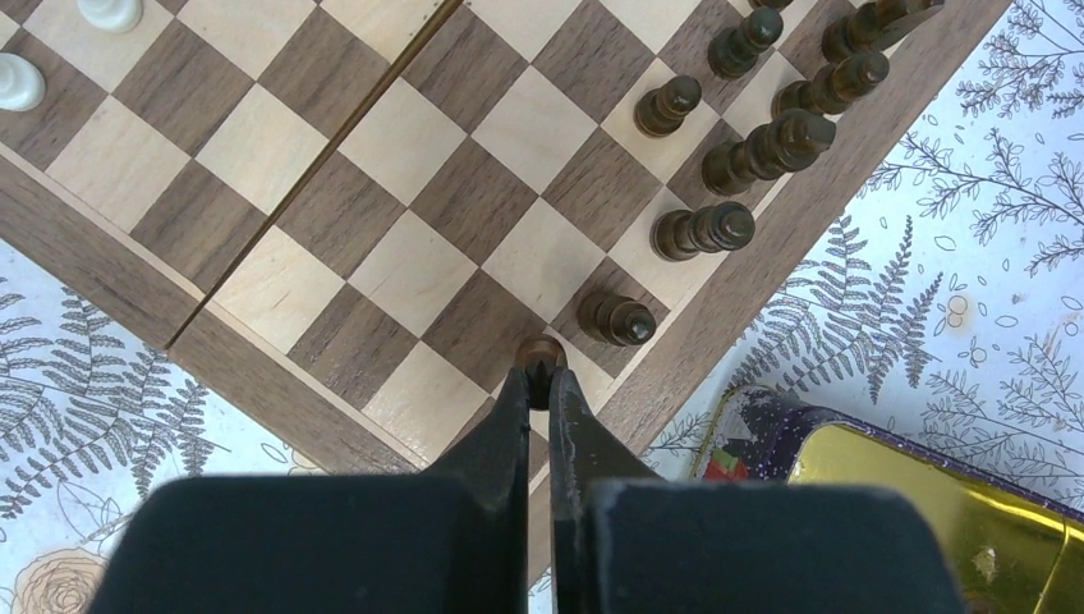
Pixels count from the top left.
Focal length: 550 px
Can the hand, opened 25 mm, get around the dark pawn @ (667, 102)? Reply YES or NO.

YES.

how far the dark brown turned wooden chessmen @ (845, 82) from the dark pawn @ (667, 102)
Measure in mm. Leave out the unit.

50

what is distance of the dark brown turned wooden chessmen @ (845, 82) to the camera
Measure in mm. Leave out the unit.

156

